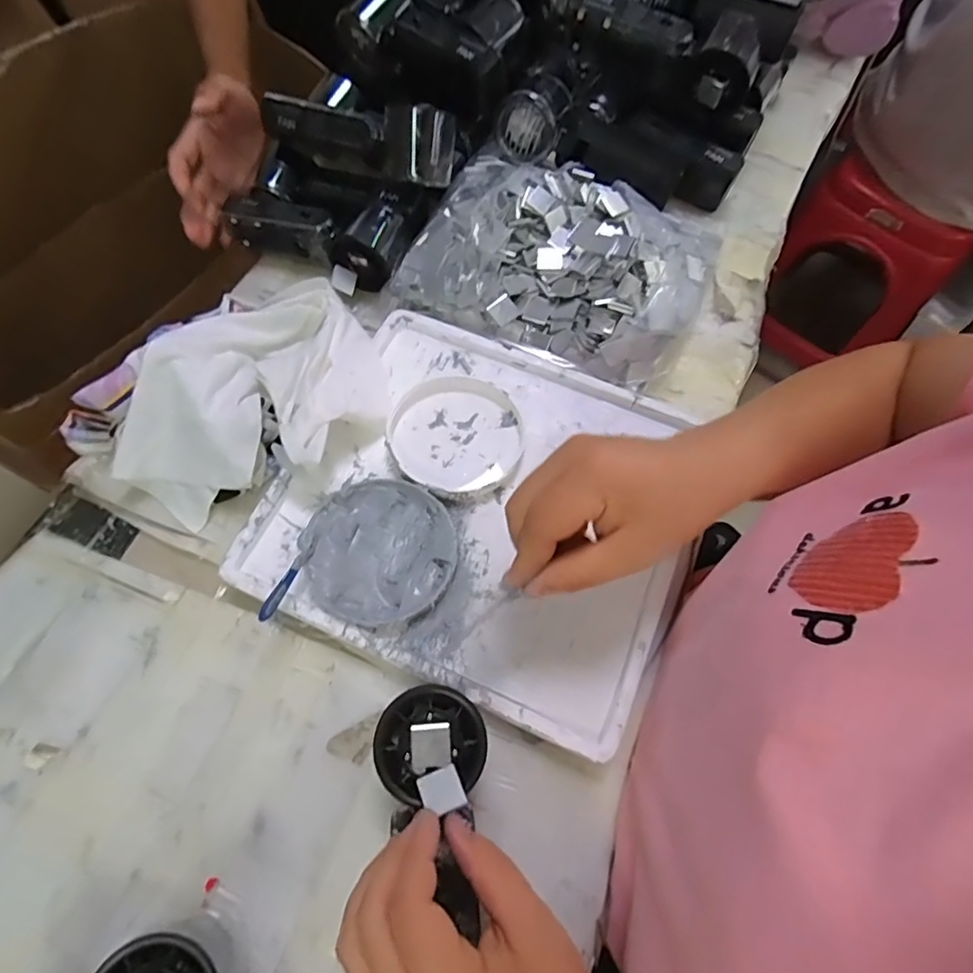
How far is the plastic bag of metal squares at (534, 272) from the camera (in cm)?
46.3
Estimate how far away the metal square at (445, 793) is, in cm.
27.5
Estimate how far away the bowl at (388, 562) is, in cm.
36.8
